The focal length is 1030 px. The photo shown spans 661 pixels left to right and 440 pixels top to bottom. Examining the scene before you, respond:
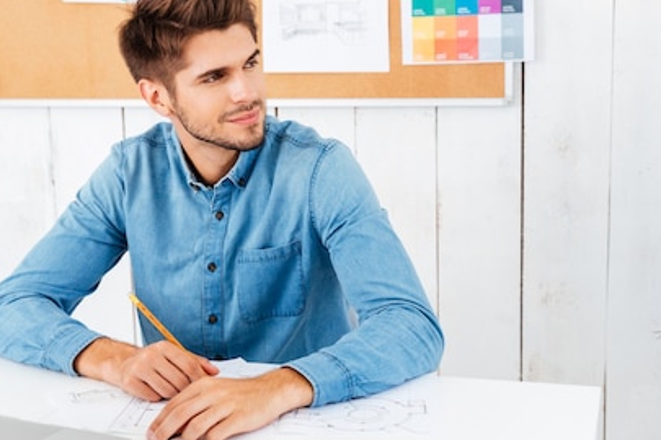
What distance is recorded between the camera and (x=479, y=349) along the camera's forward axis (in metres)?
2.41

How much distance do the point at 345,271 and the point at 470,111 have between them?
822 millimetres

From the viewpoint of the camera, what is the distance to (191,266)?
178 centimetres

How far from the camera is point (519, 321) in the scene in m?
2.37

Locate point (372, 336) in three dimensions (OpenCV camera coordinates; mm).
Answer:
(60, 164, 1447)

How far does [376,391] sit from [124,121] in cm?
138

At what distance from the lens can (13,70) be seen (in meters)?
2.60

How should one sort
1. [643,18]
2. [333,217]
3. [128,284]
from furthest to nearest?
[128,284]
[643,18]
[333,217]

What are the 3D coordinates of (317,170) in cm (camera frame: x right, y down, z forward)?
(-2, -8, 173)

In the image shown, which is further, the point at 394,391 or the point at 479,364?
the point at 479,364

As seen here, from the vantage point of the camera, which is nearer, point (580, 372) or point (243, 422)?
point (243, 422)

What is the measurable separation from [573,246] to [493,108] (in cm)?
36

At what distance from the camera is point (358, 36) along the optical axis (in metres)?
2.35

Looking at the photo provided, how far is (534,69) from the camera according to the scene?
7.45ft

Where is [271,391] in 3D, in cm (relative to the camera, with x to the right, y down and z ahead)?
(-7, 22, 131)

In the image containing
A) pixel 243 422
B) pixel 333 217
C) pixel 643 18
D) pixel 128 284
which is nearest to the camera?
pixel 243 422

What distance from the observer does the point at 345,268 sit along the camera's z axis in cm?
163

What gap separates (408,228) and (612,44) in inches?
24.5

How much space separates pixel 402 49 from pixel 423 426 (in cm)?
123

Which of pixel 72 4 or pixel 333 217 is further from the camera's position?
pixel 72 4

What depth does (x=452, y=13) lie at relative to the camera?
2275 millimetres

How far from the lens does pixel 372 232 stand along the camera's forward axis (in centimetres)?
164

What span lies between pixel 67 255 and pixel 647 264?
1.25 m
